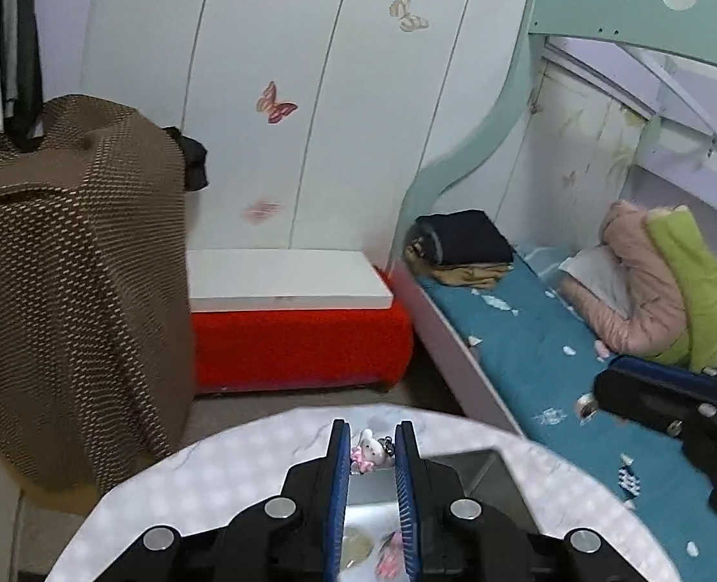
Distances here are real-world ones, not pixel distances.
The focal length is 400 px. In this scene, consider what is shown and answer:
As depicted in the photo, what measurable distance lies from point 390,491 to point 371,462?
6.99 inches

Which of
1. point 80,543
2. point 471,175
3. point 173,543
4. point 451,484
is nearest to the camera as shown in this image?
point 173,543

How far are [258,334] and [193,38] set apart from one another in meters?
0.893

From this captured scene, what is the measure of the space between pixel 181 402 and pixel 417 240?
878 mm

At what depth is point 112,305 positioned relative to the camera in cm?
46.9

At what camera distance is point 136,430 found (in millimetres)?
567

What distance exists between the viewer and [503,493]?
0.253 metres

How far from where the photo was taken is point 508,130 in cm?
129.3

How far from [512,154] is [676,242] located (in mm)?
692

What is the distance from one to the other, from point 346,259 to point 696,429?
1.278 m

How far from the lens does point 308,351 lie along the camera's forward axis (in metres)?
1.151

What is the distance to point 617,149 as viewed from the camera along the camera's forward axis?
4.798ft

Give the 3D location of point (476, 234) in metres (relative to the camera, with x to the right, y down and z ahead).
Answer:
(0.388, -0.193, 1.260)

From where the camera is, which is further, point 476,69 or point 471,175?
point 471,175

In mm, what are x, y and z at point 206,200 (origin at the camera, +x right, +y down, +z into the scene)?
(-480, -295, 1172)

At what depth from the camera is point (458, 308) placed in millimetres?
1138

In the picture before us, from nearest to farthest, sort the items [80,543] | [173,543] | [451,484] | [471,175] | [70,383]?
[173,543], [451,484], [80,543], [70,383], [471,175]

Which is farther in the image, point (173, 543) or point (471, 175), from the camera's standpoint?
point (471, 175)

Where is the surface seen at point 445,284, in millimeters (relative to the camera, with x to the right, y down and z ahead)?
(275, -22, 1237)

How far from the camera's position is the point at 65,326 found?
43.3cm

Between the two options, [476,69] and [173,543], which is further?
[476,69]

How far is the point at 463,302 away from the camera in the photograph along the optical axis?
3.831 ft

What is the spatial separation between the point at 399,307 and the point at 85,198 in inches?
38.16
